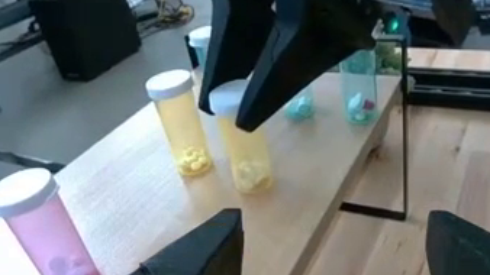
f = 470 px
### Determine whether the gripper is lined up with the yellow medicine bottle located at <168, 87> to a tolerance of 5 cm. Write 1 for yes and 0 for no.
0

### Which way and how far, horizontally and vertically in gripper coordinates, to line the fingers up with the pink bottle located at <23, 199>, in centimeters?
left: 12.4 cm / down: 2.8 cm

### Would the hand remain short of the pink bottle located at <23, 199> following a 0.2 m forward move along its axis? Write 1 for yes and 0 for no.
0

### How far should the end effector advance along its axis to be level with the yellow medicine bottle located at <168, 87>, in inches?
roughly 6.6 in

